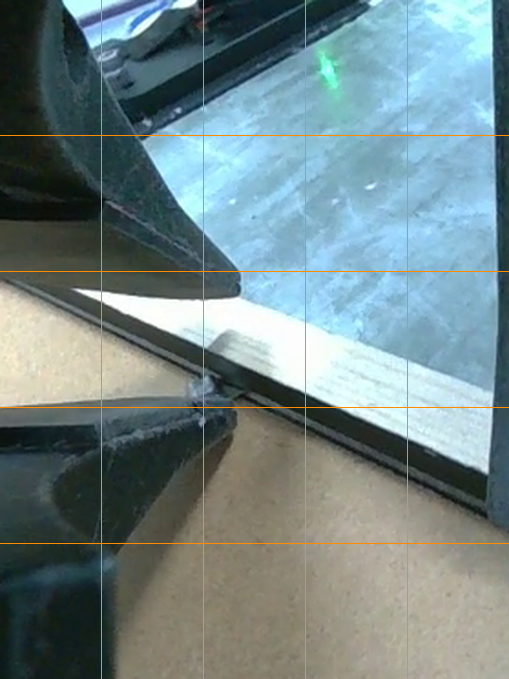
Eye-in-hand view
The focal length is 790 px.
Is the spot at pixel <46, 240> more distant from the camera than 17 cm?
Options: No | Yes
No
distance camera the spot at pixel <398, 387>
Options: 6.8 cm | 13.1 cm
13.1 cm
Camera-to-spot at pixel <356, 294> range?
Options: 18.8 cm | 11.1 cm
18.8 cm
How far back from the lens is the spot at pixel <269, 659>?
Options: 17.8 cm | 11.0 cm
11.0 cm
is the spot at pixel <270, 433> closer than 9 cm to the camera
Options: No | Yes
No
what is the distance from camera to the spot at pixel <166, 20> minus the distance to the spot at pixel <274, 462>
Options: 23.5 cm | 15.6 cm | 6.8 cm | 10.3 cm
23.5 cm
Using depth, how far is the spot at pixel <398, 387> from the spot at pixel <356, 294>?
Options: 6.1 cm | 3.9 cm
6.1 cm
